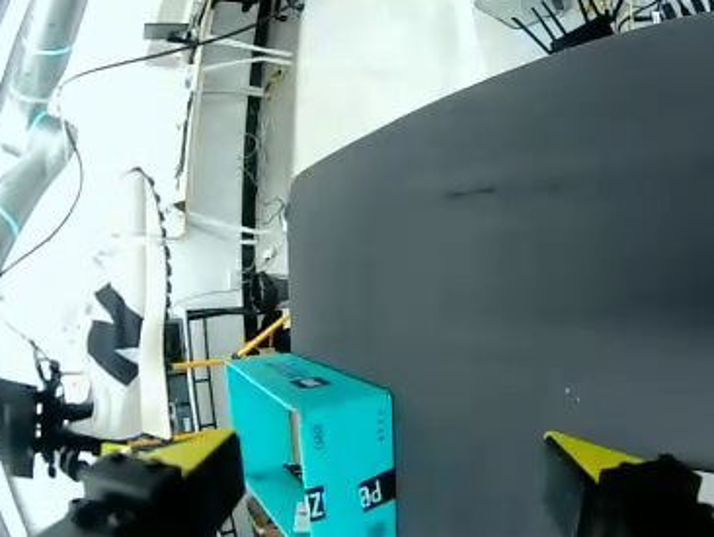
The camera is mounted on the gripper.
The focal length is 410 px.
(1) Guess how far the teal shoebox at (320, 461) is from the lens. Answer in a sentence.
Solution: The camera sees the teal shoebox at (320, 461) at a depth of 52.8 centimeters.
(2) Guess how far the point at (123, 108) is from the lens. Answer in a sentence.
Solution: The camera sees the point at (123, 108) at a depth of 277.8 centimeters.
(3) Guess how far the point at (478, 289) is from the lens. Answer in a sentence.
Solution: The camera sees the point at (478, 289) at a depth of 46.0 centimeters.
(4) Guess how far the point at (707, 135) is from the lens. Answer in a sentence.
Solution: The camera sees the point at (707, 135) at a depth of 23.1 centimeters.
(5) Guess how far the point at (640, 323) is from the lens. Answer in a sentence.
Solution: The camera sees the point at (640, 323) at a depth of 29.3 centimeters.
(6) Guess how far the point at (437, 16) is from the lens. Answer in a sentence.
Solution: The camera sees the point at (437, 16) at a depth of 157.2 centimeters.
